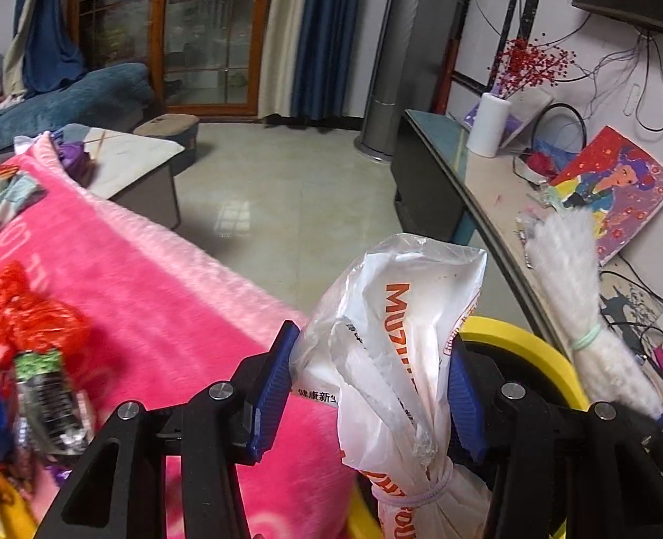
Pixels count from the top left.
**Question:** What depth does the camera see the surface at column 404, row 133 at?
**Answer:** 1150 millimeters.

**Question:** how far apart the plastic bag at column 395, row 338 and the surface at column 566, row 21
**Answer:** 1258 millimeters.

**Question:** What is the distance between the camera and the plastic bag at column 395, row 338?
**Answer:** 98 millimeters.

